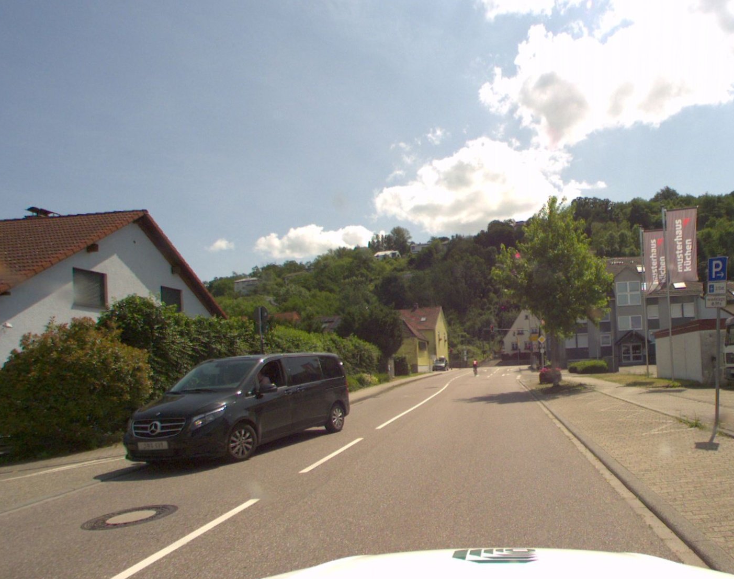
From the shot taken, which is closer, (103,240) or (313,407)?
(313,407)

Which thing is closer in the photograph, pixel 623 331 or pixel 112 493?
pixel 112 493

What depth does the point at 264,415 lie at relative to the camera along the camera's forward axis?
31.6 ft

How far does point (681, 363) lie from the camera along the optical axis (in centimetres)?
1903

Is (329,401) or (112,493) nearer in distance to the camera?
(112,493)

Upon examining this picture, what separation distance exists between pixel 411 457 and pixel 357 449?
146 cm

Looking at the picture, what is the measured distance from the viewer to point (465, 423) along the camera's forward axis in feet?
38.3

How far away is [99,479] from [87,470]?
4.54 ft

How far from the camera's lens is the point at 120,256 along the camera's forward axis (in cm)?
2281

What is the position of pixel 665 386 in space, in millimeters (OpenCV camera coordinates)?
(11383, 3545, 17121)

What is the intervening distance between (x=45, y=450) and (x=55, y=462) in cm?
127

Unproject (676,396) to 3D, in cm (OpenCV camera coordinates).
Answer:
(904, 300, 1303)

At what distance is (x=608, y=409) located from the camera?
38.1ft

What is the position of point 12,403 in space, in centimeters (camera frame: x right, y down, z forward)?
(-691, 239, 1209)

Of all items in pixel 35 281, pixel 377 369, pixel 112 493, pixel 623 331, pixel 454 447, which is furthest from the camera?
pixel 623 331

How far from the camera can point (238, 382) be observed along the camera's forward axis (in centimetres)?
1110

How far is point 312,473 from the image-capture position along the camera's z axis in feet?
23.6

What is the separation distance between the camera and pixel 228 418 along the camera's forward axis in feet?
28.7

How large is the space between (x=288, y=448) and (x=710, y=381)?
15970 mm

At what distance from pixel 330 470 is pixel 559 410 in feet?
27.0

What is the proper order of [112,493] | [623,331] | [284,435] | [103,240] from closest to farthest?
[112,493] → [284,435] → [103,240] → [623,331]

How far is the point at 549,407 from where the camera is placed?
46.2 feet

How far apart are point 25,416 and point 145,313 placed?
359 cm
